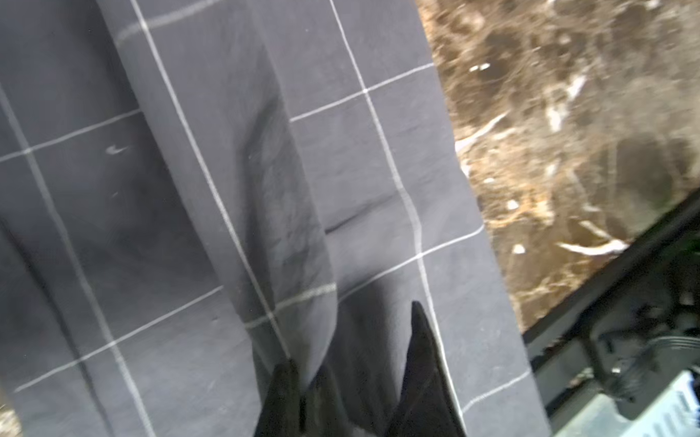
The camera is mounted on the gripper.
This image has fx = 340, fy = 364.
Input: Where along the depth axis is point 403,104, counting from the camera?
A) 4.3 in
B) 7.6 in
C) 13.6 in
D) 2.4 in
Output: B) 7.6 in
Input: Estimate depth: point 592,431.
A) 10.0 in
B) 5.0 in
C) 2.5 in
Output: A) 10.0 in
Input: How far is point 592,246 from where the picture was taken?
A) 2.2 in
B) 6.0 in
C) 10.1 in
D) 3.6 in
Output: C) 10.1 in
Input: Not the pixel distance, the real one: how far is point 592,246 from point 11,52?
A) 58.5 in
B) 21.8 in
C) 13.3 in
D) 35.7 in
Output: C) 13.3 in
Input: Is point 11,52 more remote from the camera than point 534,111?
A) Yes
B) No
Output: B) No
Input: Who is nearer to the camera, point 479,309 or point 623,63?
A) point 623,63
B) point 479,309
Output: B) point 479,309
